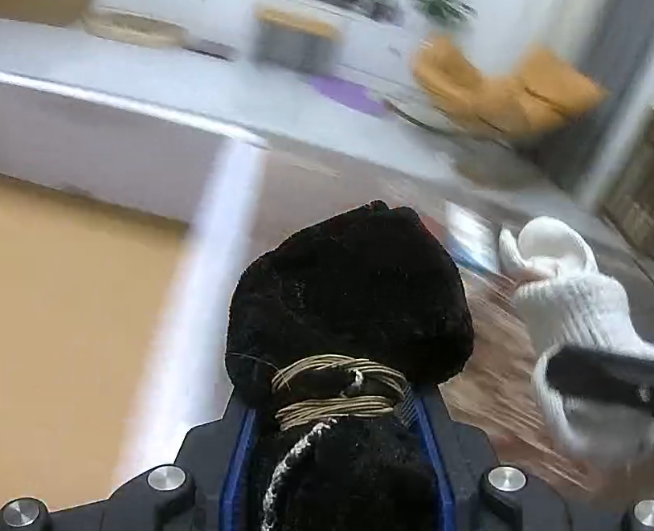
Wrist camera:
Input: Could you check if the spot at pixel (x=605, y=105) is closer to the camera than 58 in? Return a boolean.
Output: False
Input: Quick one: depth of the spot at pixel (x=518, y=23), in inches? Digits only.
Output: 108.3
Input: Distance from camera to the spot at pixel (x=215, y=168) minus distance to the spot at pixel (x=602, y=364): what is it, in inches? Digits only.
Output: 9.0
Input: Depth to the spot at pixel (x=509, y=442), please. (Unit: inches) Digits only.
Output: 14.9
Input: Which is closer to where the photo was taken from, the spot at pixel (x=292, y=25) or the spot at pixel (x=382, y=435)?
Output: spot at pixel (x=382, y=435)
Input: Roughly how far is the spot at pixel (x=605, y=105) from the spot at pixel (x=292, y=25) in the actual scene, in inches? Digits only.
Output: 72.4
